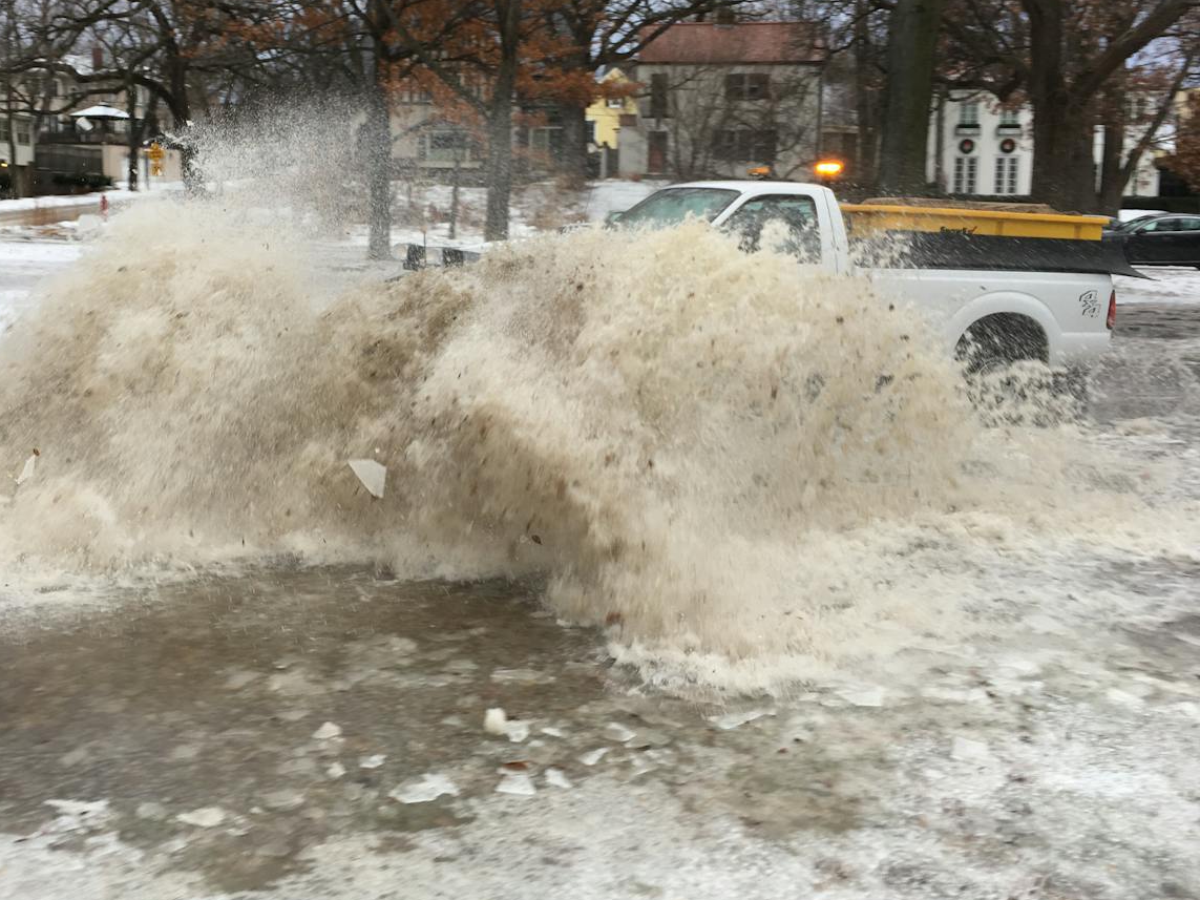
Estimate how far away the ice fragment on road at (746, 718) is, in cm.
396.3
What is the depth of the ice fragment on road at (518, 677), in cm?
435.2
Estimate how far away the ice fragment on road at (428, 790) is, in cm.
346.9
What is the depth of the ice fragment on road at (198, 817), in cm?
328.5
